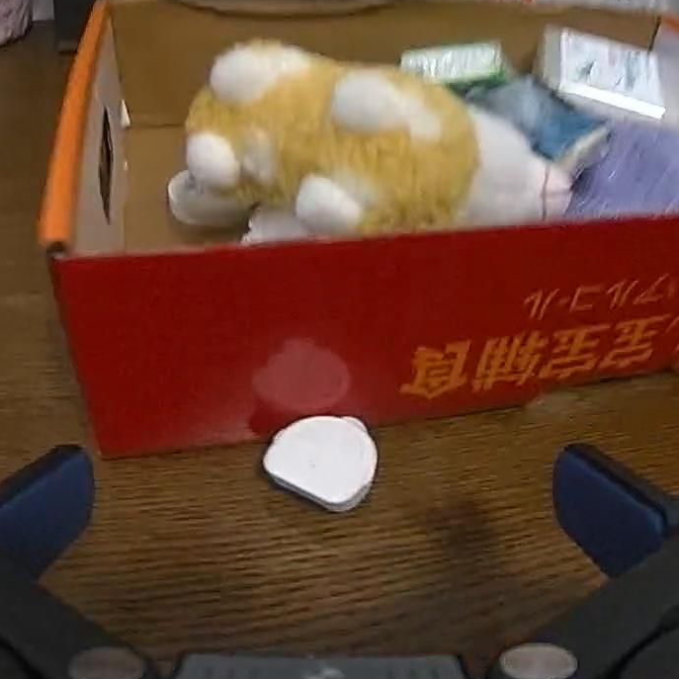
To be centred horizontally in the shot, must the purple cloth at 678,173 move to the right or to the left?
A. left
B. right
A
With an aperture of 1 cm, is the gripper too narrow for the white case at 319,462?
A. No
B. Yes
B
To get the white case at 319,462 onto the plush toy, is the required image direction down or up?
A. up
B. down
A
The purple cloth at 678,173 stays where it is. Does the white case at 319,462 need to be moved left or right to reach it?
A. left
B. right
B
Seen in the photo, is the plush toy positioned left or right of the purple cloth at 678,173?
A. right
B. left
B
The white case at 319,462 remains still. In the picture, must the purple cloth at 678,173 travel down or up to get to it?
A. up
B. down
B
